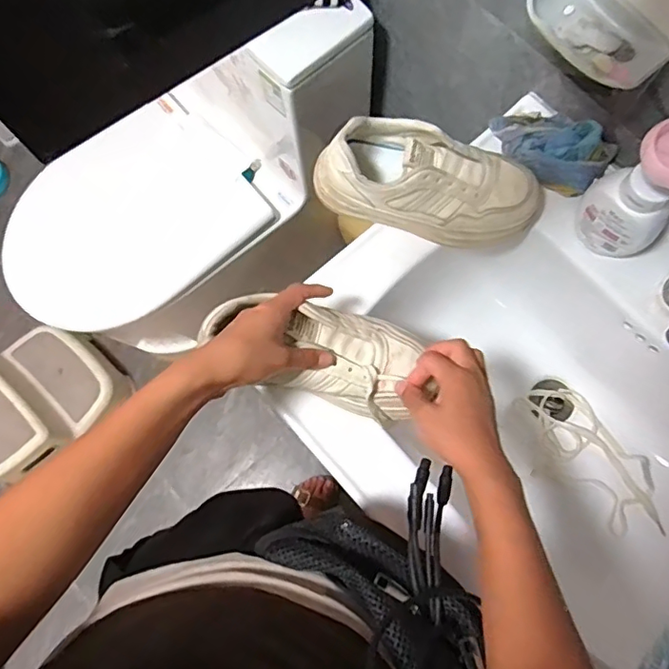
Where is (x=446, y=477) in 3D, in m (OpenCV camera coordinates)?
(0.093, 0.118, 0.443)

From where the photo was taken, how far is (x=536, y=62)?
596mm

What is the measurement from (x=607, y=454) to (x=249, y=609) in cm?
50.8

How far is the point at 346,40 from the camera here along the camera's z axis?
70.5cm

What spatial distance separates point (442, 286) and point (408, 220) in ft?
0.336

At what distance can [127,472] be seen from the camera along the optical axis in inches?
15.44

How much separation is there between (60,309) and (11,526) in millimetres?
694

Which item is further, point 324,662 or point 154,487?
point 154,487

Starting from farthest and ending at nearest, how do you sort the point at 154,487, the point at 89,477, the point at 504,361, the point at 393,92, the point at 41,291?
1. the point at 154,487
2. the point at 41,291
3. the point at 393,92
4. the point at 504,361
5. the point at 89,477

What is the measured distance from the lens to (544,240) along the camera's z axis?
631 mm

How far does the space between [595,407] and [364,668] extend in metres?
0.502

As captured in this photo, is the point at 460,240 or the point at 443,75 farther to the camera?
the point at 443,75

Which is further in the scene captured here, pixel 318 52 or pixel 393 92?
pixel 393 92

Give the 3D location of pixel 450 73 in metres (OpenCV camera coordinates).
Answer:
(0.159, -0.354, 0.729)

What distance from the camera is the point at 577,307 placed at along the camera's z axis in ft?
2.163

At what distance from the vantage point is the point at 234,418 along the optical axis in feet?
4.192

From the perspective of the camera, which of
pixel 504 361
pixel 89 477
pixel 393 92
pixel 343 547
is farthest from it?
pixel 393 92

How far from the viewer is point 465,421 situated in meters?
0.433

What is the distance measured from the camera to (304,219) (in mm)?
1003

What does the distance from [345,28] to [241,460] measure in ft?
3.009

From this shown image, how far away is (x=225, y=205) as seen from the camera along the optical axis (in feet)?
3.086

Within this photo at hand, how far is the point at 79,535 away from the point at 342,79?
66.1cm

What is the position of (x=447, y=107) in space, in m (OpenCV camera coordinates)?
(0.163, -0.324, 0.766)
